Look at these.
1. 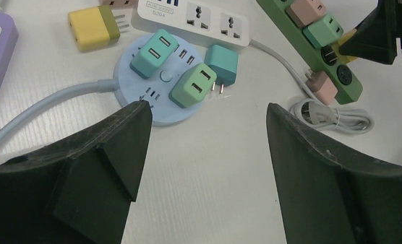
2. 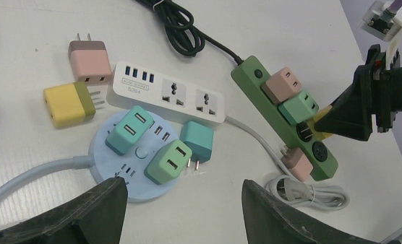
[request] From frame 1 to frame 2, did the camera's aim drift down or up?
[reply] up
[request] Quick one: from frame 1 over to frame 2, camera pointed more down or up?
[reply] up
